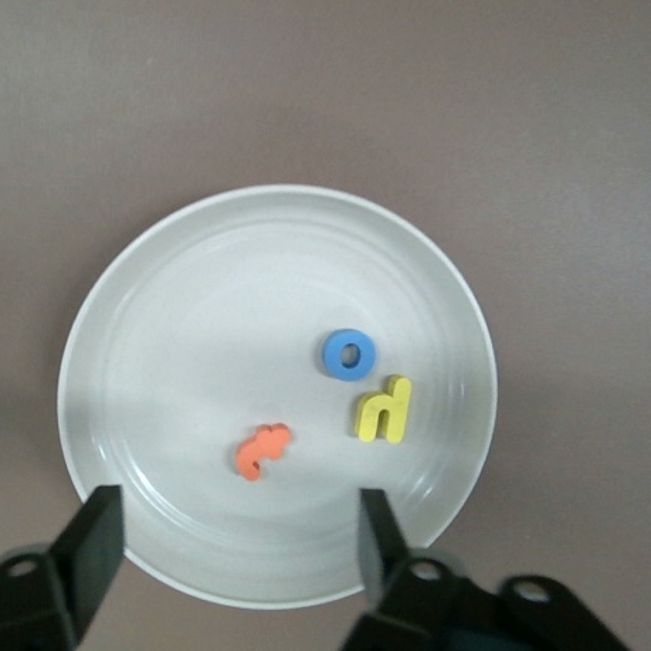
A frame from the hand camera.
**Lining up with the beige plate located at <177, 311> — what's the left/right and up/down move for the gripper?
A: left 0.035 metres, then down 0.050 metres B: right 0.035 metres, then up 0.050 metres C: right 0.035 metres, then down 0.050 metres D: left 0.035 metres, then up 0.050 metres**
D

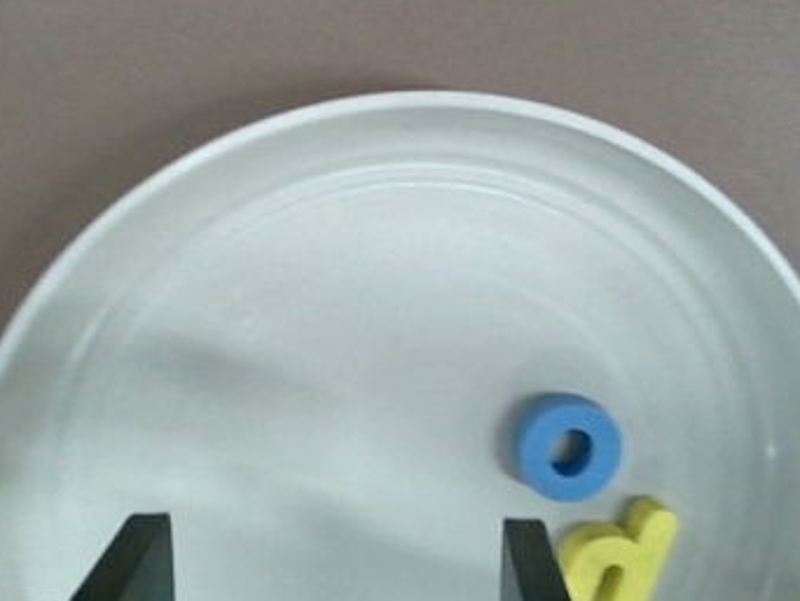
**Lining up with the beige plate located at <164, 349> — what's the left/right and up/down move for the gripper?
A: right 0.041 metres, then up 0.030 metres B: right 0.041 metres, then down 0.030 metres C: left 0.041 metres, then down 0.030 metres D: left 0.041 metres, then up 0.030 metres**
D

